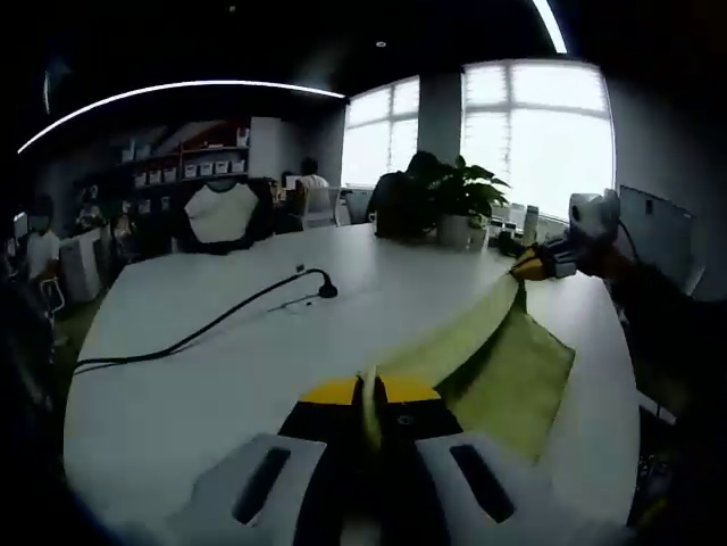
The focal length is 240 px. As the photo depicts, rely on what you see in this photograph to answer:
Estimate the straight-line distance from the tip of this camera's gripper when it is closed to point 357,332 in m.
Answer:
0.23

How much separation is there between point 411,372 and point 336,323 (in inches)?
10.05

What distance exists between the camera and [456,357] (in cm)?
14.4

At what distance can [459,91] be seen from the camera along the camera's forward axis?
211.8 centimetres

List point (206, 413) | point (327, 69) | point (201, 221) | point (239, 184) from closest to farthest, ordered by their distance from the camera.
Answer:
point (206, 413) < point (201, 221) < point (239, 184) < point (327, 69)

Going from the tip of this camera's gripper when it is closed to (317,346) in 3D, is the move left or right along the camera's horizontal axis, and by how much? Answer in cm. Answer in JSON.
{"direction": "left", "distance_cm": 7.2}

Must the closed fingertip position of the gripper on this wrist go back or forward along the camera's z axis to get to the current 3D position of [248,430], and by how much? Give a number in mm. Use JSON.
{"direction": "forward", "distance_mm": 44}

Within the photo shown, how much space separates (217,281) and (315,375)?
38.1 centimetres

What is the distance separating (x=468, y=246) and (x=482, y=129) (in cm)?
210.0

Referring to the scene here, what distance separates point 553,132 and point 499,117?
0.64 metres

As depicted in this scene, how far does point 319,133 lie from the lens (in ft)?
14.63

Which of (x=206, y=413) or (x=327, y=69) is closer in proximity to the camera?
(x=206, y=413)

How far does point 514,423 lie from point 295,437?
20.5cm

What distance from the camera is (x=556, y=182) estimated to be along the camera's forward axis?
1700 mm

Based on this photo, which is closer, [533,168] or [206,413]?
[206,413]

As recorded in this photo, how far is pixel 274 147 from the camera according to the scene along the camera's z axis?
4.37 metres

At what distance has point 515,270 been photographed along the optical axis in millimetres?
299

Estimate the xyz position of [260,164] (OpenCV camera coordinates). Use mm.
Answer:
(-2328, -2203, 4255)

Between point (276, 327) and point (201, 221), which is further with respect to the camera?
point (201, 221)

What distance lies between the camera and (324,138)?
14.326ft

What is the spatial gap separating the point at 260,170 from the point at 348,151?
192.1 centimetres

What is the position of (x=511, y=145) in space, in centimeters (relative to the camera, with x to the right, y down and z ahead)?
(146.1, -130.5, 193.6)

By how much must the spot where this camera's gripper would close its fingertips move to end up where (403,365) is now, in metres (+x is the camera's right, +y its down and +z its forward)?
(0.021, 0.006, 0.008)

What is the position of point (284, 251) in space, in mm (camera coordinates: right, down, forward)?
(-276, -57, 717)

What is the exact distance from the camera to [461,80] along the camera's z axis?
2.04 meters

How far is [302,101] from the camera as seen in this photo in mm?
4020

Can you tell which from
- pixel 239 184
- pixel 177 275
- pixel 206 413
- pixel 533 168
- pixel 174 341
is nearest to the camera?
pixel 206 413
